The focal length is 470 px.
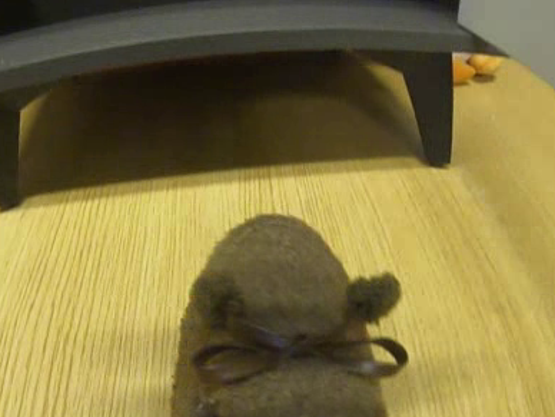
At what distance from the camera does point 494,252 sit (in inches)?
10.80

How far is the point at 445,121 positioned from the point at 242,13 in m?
0.16

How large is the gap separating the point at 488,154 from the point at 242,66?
253 millimetres

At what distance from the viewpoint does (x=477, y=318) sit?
0.24 meters

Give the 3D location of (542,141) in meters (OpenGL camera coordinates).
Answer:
(0.246, 0.079, -0.378)

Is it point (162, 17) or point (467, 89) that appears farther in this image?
point (467, 89)

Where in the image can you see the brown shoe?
[291, 363]

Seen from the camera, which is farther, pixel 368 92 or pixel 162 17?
pixel 368 92

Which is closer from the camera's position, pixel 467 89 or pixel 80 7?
pixel 80 7

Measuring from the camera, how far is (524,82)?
1.531ft

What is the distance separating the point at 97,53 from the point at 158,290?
0.497ft

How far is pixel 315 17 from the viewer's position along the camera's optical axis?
25.6 cm

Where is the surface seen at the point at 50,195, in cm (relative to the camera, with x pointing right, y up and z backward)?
(-16.1, 1.5, -31.0)

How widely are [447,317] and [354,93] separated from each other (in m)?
0.26

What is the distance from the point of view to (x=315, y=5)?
27.9 cm

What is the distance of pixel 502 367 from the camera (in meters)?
0.21

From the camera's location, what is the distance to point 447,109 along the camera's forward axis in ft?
1.01

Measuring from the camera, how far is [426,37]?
250mm
